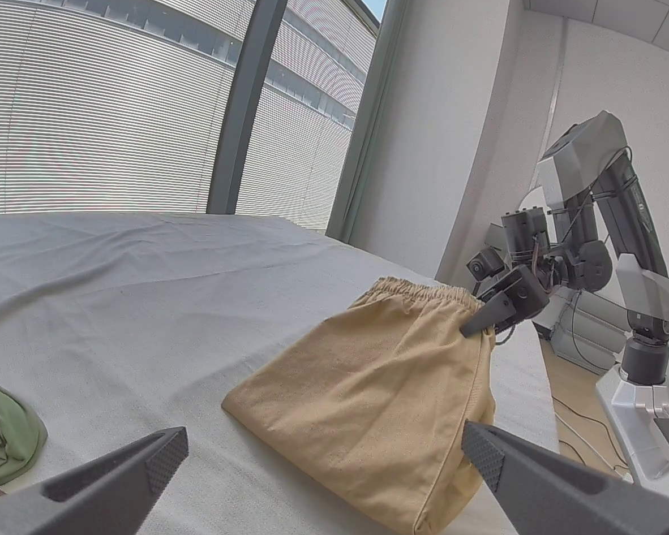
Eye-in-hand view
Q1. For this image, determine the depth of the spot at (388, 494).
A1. 184 mm

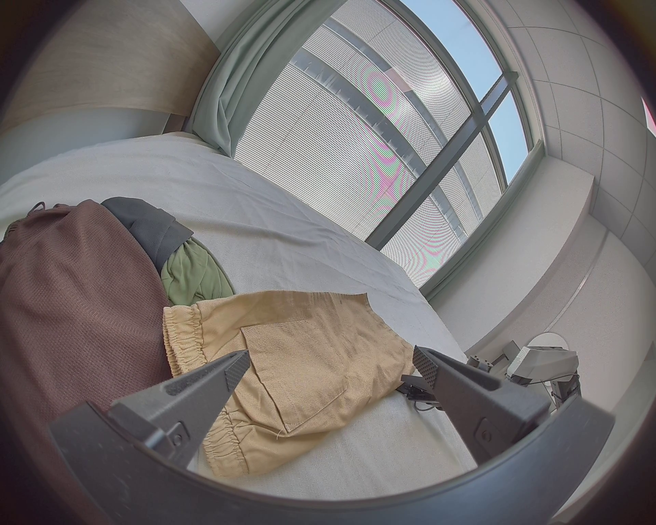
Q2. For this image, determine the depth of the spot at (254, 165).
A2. 954 mm

